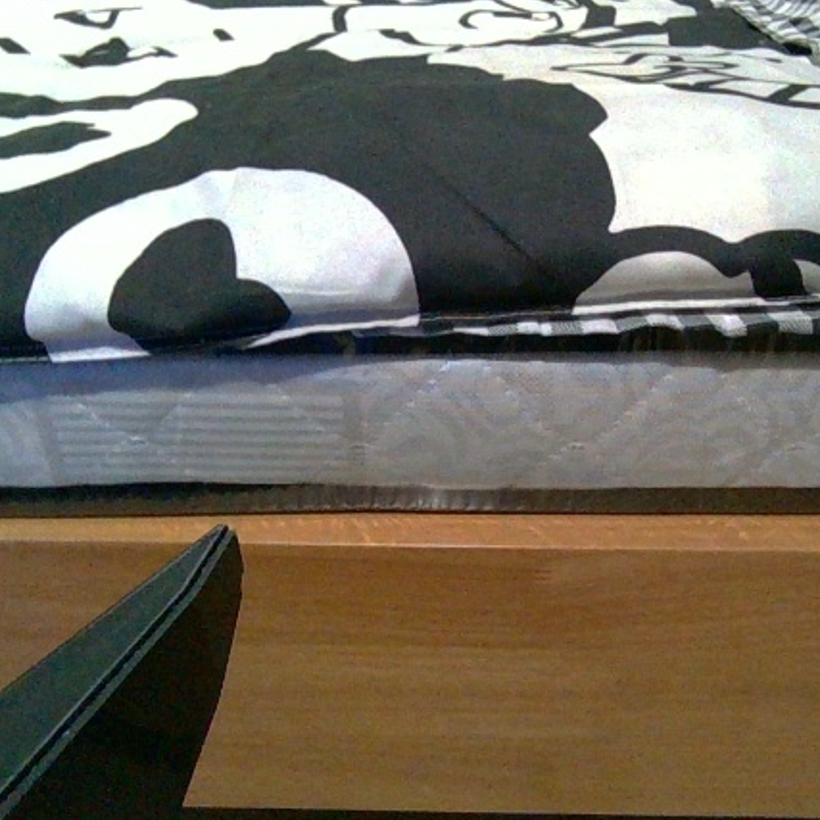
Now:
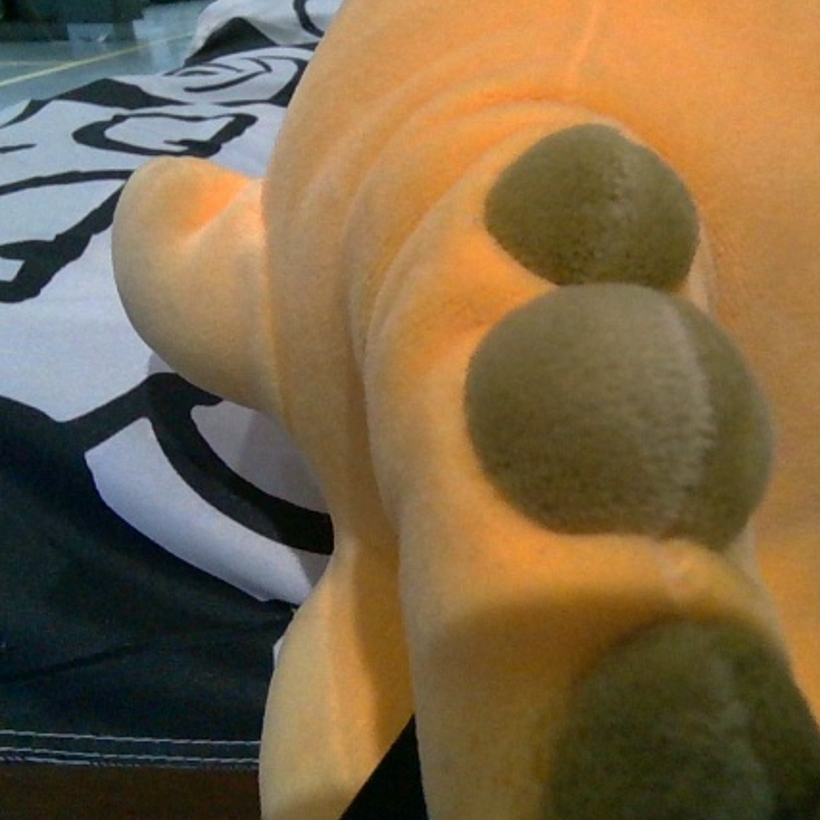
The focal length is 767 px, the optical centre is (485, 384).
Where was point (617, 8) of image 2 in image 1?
out of view
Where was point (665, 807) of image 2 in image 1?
on the gripper
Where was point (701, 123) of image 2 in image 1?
out of view
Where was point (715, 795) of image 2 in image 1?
on the gripper
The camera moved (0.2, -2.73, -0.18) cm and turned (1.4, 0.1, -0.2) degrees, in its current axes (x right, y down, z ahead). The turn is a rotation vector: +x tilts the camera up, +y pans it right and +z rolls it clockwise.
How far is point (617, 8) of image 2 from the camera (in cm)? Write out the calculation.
Same point in image 1: out of view, so can't triangulate
Depth by eye ≈ 9.3 cm
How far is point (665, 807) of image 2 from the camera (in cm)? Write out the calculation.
Same point in image 1: it moves with the camera, so can't triangulate
Depth by eye ≈ 4.6 cm
